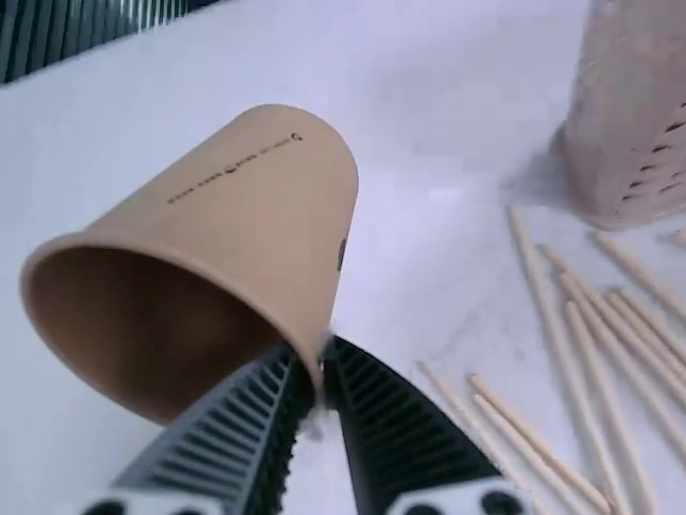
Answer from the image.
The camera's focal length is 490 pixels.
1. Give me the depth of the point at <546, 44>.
It's about 26.4cm away.
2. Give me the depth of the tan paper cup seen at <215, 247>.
It's about 10.6cm away.
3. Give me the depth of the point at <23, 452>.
It's about 29.8cm away.
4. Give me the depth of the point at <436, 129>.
It's about 26.8cm away.
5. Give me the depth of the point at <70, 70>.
It's about 35.4cm away.
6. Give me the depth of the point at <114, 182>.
It's about 32.4cm away.
